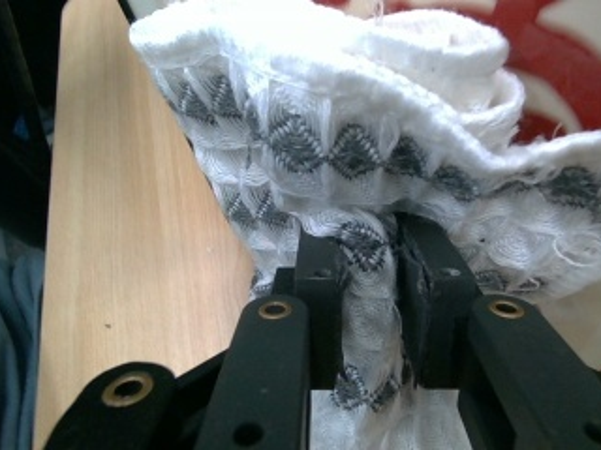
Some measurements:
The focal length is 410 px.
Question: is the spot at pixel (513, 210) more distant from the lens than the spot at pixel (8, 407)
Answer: No.

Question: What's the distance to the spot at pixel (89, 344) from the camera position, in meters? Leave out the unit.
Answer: 0.215

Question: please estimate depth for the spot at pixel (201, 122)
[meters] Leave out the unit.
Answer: 0.093

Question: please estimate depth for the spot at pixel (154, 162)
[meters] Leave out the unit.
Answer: 0.256

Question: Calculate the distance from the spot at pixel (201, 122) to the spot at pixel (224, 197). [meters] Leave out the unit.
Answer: 0.019

